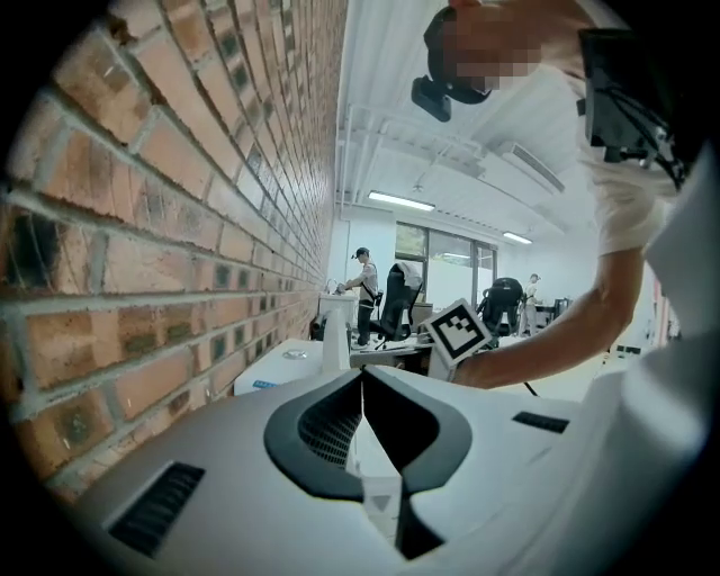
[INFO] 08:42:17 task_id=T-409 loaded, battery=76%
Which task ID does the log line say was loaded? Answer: The log line says task T-409 was loaded.
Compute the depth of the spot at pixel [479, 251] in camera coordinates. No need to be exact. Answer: around 4.2 m
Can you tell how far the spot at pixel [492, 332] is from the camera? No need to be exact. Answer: around 2.2 m
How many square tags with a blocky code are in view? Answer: One tag
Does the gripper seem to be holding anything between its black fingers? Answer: It doesn't clearly appear to be holding anything.
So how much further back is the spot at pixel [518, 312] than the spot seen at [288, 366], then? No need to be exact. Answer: around 1.6 m
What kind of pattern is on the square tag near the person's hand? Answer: A black and white blocky pattern
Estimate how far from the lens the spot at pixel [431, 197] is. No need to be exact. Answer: around 3.2 m
